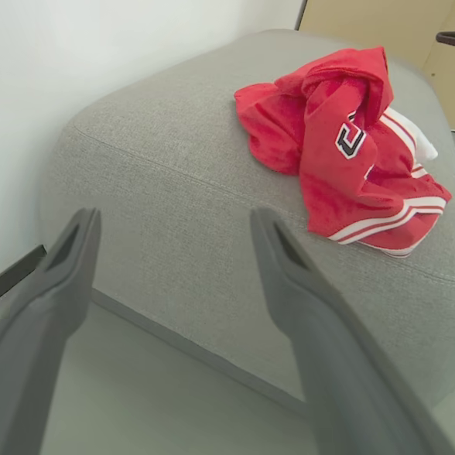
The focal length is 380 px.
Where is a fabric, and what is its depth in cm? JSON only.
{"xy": [329, 135], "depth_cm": 33.2}
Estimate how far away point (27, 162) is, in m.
0.532
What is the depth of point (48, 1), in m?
0.441
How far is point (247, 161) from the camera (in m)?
0.415
